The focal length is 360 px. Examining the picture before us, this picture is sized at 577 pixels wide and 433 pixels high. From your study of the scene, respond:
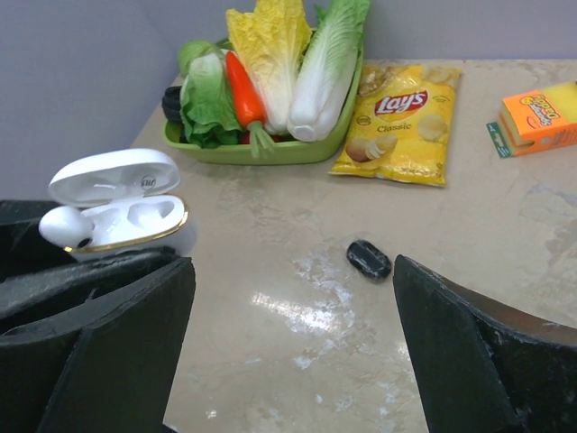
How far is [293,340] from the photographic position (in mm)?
472

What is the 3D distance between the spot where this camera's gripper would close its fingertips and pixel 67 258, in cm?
11.6

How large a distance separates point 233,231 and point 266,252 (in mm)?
77

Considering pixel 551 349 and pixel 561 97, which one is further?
pixel 561 97

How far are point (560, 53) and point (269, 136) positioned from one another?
474 mm

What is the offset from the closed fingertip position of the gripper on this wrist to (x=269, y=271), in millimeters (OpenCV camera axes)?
(-38, 57, 382)

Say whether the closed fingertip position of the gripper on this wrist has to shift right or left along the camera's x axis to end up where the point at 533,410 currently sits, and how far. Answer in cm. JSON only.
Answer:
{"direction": "right", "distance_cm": 4.5}

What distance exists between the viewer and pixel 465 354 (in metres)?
0.085

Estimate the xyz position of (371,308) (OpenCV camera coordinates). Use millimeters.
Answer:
(99, 112, 461)

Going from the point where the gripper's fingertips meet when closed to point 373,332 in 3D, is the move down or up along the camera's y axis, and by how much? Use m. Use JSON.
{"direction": "down", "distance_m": 0.121}

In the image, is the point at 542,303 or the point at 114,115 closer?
the point at 542,303

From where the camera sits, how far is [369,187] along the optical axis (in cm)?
54.7

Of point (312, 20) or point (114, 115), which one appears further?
point (114, 115)

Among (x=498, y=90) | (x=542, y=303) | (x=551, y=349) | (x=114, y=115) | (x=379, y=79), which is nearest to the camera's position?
(x=551, y=349)

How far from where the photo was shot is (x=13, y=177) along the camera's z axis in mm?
631

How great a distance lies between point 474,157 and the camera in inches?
20.31

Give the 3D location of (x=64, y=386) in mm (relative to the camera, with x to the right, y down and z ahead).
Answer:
(-43, 31, 66)

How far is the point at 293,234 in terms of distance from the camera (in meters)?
0.550

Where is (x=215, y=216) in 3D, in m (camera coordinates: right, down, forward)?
(-0.138, -0.009, 0.613)

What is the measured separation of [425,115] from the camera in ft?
1.779

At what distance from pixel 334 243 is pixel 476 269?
7.44 inches

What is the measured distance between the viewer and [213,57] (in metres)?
0.578

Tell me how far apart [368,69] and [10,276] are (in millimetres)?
613

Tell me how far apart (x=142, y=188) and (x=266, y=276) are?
1.274 feet

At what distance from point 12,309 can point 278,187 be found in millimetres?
484

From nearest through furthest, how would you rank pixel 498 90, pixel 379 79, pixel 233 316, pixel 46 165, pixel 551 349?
pixel 551 349 → pixel 233 316 → pixel 498 90 → pixel 379 79 → pixel 46 165

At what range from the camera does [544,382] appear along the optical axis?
5.8 centimetres
